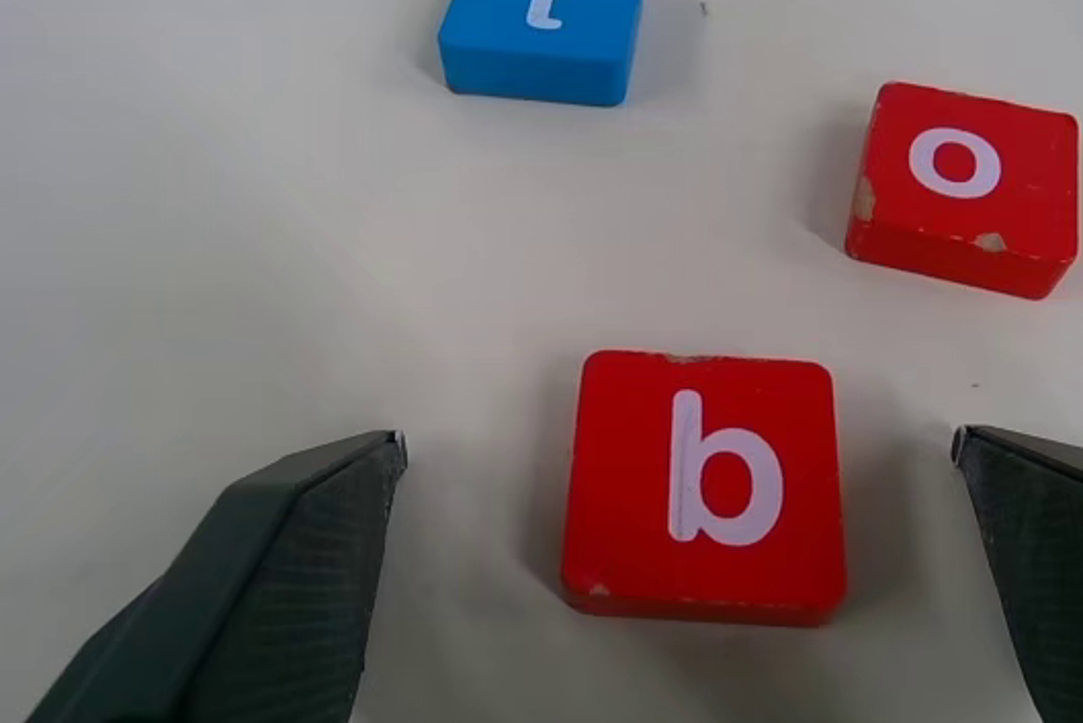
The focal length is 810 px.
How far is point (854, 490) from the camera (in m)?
0.10
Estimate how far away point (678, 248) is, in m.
0.12
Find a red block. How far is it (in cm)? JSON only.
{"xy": [703, 488], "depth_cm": 9.2}
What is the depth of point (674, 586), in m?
0.09
